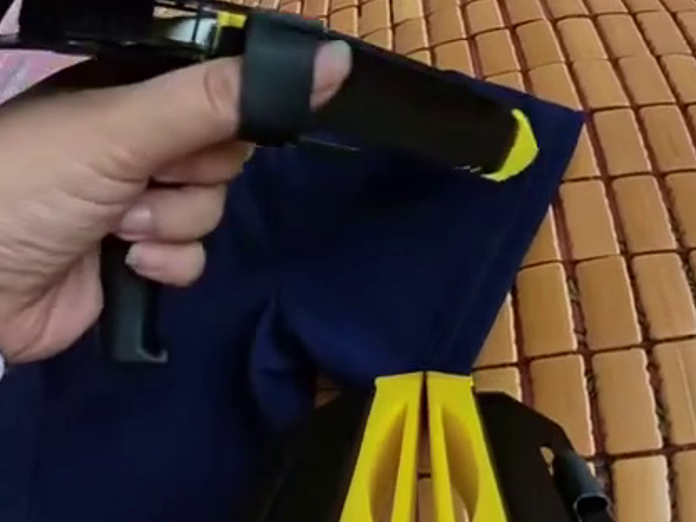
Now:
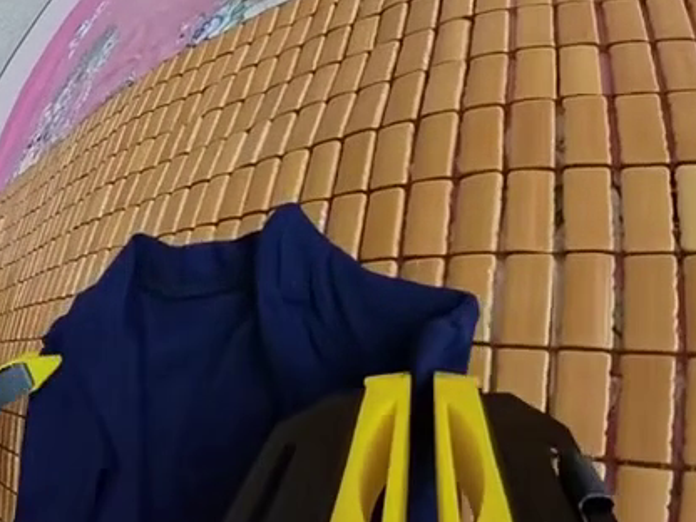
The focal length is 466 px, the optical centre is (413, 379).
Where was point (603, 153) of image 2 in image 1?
[354, 3]
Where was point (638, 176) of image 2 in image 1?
[372, 6]
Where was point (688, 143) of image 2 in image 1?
out of view
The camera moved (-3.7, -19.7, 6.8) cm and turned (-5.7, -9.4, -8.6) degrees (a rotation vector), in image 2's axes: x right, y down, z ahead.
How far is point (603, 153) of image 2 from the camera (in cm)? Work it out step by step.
Same point in image 1: (354, 3)
Lens distortion: too large to triangulate
Depth by eye ~ 17.3 cm
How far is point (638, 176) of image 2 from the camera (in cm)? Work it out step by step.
Same point in image 1: (372, 6)
Lens distortion: too large to triangulate
Depth by eye ~ 16.5 cm
